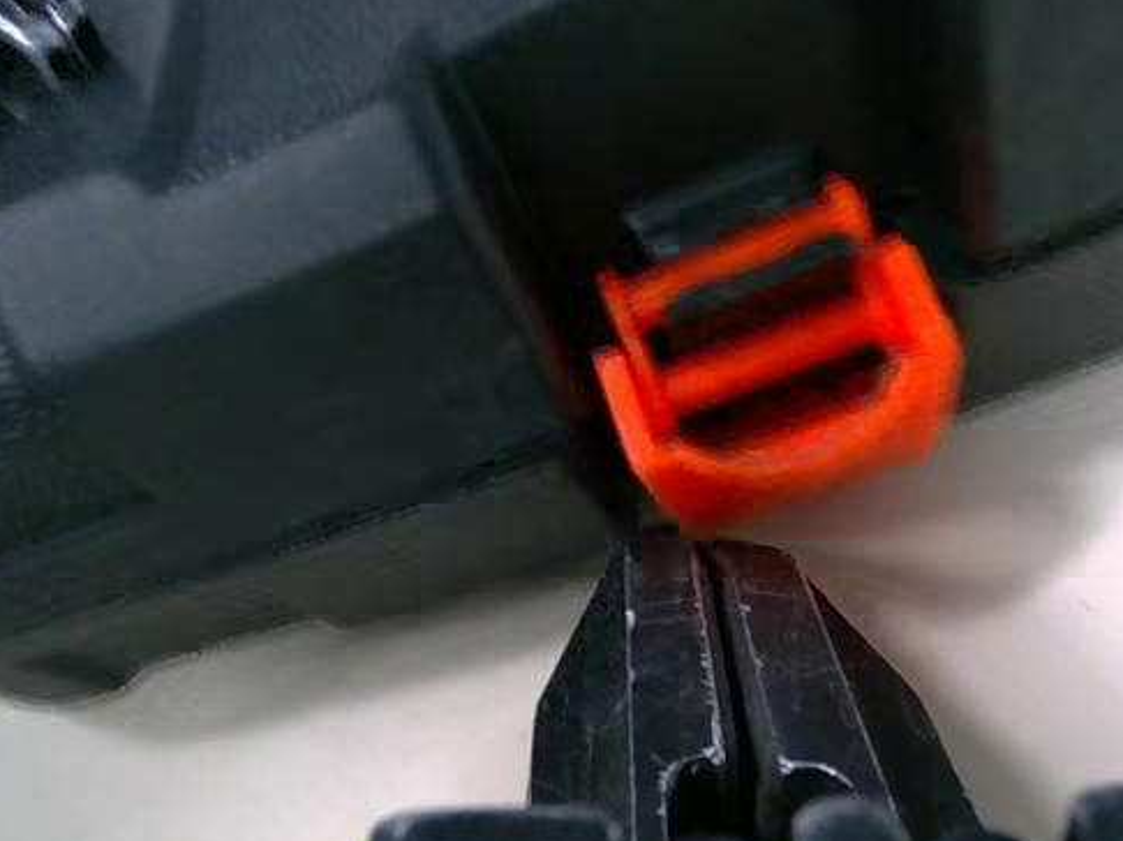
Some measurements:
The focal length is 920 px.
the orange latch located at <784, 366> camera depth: 3.1 inches
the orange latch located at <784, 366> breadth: 1.1 inches
